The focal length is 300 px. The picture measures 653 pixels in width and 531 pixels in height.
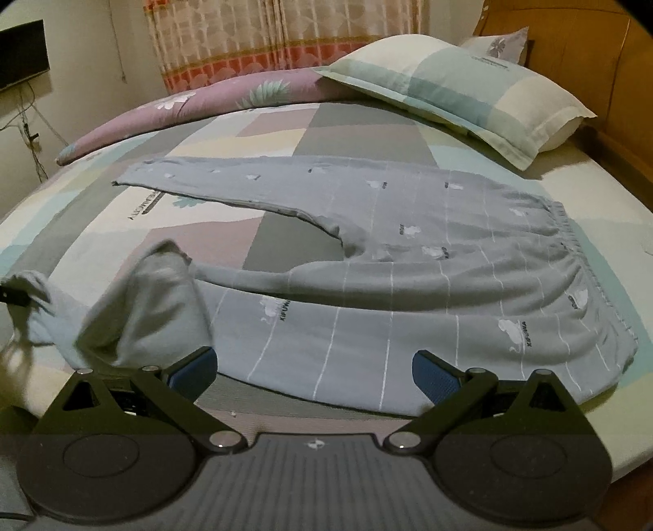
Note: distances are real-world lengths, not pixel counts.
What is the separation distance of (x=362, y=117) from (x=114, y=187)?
0.58 m

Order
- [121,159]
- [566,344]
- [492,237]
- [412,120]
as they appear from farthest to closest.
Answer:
[121,159] → [412,120] → [492,237] → [566,344]

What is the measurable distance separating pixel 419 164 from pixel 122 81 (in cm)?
267.3

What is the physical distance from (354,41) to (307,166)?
210.7cm

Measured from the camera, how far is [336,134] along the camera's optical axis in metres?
0.55

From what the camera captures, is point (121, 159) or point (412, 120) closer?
point (412, 120)

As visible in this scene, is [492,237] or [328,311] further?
[492,237]

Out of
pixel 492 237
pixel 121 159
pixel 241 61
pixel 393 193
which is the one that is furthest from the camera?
pixel 241 61

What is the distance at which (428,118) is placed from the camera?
557 millimetres

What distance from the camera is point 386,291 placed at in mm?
227

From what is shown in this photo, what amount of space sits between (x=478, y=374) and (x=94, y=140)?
1453mm

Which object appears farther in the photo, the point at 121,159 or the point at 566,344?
the point at 121,159

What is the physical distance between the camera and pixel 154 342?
0.17 metres

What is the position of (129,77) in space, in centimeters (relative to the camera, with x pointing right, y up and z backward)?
(-160.5, 174.8, -180.9)

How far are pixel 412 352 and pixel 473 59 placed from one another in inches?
25.11

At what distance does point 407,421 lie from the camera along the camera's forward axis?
0.551 ft

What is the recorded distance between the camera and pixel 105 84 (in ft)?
5.14

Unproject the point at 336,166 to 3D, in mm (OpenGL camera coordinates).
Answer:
(29, 169, -432)

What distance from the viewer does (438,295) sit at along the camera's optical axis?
22.2cm

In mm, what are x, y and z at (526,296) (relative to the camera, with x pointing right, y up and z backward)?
(176, -13, -212)

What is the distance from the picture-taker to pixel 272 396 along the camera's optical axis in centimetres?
19.3

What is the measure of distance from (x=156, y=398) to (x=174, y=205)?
1.373ft

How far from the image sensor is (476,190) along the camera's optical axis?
346mm
